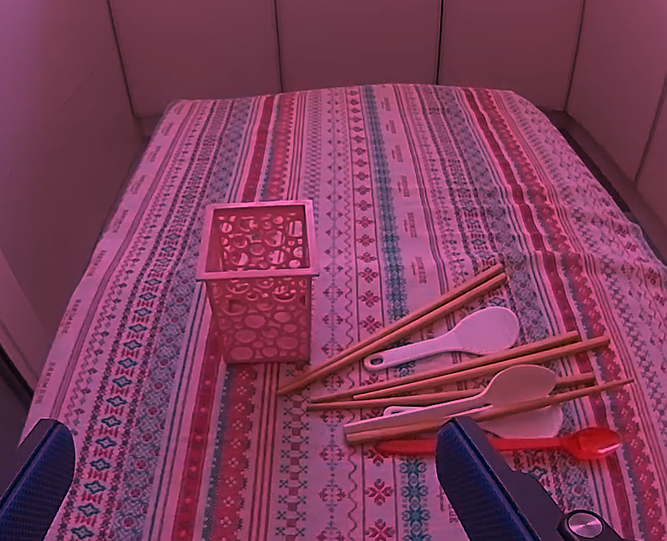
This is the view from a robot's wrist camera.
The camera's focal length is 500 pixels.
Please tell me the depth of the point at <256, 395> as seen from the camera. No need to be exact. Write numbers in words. three hundred sixty millimetres
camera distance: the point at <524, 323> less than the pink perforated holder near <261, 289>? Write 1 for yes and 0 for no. 0
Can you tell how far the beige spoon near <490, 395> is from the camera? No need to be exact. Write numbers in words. three hundred forty-eight millimetres
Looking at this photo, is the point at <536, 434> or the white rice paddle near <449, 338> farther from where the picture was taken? the white rice paddle near <449, 338>
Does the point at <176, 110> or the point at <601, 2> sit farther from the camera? the point at <601, 2>
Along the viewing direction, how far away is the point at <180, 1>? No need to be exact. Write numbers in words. one thousand twenty-four millimetres
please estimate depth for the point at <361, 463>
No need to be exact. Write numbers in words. three hundred twenty-four millimetres
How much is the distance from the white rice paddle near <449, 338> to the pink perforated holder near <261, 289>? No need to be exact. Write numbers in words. one hundred seventy millimetres
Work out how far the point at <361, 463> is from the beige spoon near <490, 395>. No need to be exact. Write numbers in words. one hundred seven millimetres
